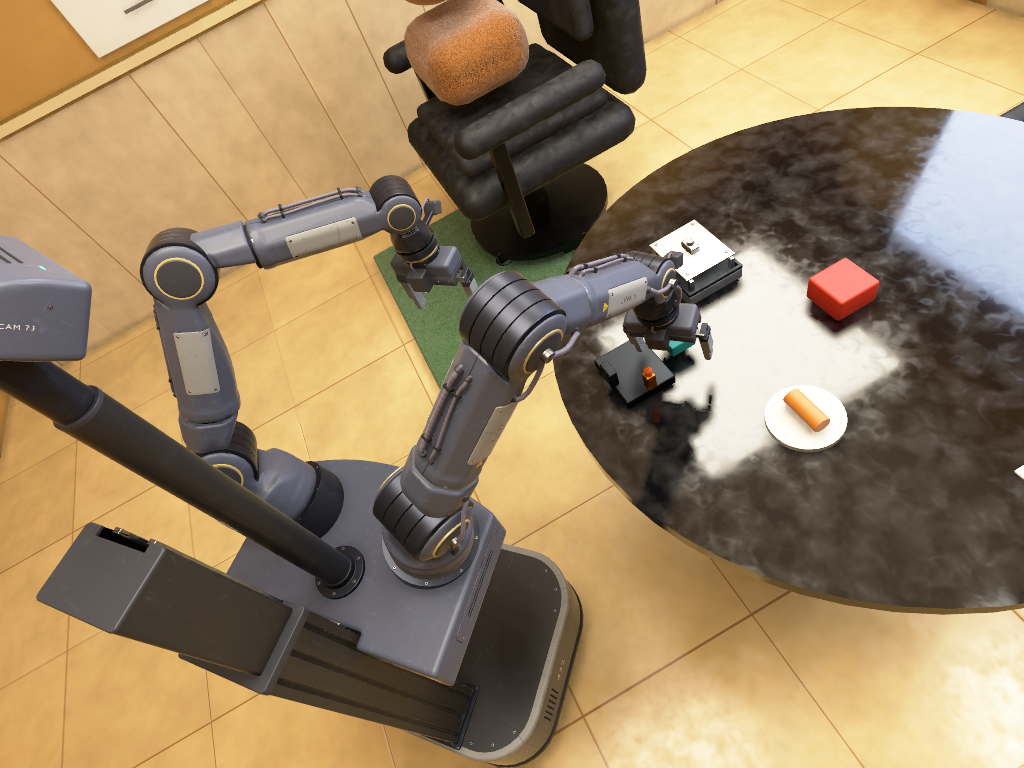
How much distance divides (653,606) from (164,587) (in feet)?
4.236

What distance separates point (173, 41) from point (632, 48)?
1.779 m

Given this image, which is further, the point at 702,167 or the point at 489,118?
the point at 489,118

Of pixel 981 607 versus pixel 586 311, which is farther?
pixel 981 607

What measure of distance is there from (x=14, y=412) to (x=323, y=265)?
168.6 centimetres

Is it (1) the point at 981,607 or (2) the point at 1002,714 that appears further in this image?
(2) the point at 1002,714

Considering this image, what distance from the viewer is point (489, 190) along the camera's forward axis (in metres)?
2.039

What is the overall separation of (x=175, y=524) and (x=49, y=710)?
661 mm

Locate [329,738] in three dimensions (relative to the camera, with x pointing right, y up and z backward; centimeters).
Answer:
(-50.5, -98.0, -167.0)

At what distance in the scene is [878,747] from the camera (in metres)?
1.328

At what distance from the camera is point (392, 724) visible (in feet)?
3.537

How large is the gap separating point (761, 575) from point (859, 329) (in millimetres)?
473

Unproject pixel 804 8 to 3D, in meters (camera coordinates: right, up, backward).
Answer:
(1.447, 1.857, -2.986)

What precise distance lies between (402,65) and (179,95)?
0.981 metres

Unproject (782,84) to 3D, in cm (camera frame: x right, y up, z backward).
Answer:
(121.1, 134.1, -270.4)

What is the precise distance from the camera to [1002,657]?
4.445 ft

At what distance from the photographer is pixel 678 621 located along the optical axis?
158.5cm

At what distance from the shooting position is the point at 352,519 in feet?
3.528

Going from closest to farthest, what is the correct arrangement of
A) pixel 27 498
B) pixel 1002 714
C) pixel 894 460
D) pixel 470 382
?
pixel 470 382 < pixel 894 460 < pixel 1002 714 < pixel 27 498

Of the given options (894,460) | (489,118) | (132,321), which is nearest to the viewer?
(894,460)

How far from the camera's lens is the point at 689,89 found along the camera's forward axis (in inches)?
113.35

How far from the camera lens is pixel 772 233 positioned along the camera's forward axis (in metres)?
1.216

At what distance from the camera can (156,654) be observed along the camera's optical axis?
1.973 meters
